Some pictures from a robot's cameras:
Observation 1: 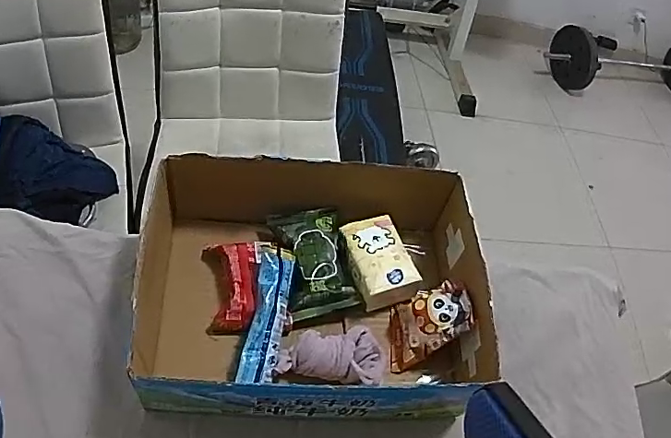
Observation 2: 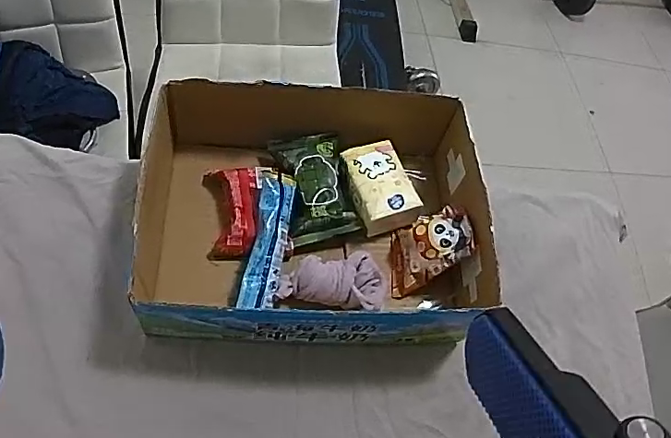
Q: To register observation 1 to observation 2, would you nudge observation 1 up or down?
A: up
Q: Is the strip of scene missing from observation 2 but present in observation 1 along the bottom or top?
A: top
